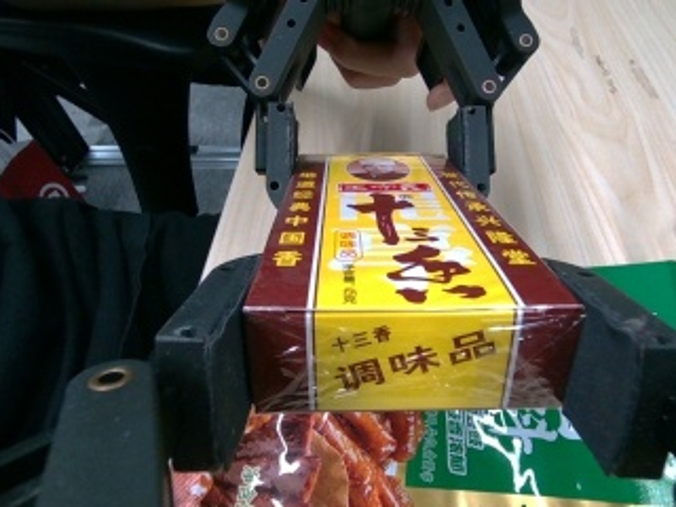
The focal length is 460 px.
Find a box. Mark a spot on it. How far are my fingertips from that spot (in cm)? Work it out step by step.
Where the fingertips would meet: pixel (390, 280), depth ≈ 11.2 cm
Box: pixel (412, 313), depth ≈ 7.6 cm
Forward = object depth - fingertip depth = 7.6 - 11.2 = -3.6 cm
Right of the fingertips ≈ 0.1 cm
Down from the fingertips ≈ 0.3 cm
Straight-line distance = sqrt(forward^2 + right^2 + down^2) = sqrt((-3.6)^2 + 0.1^2 + 0.3^2) = 3.6 cm
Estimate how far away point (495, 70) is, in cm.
16.7
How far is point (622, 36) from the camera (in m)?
0.37
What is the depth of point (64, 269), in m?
0.28
